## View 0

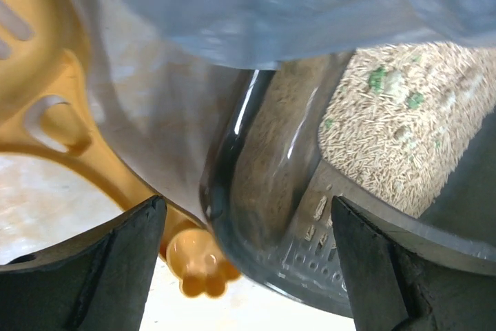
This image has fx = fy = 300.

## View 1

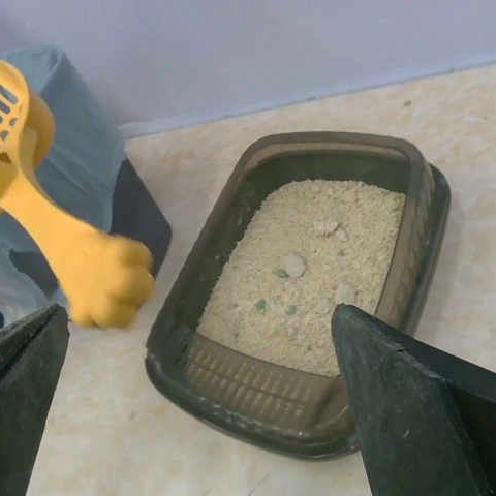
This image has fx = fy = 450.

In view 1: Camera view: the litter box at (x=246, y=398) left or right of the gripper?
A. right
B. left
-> A
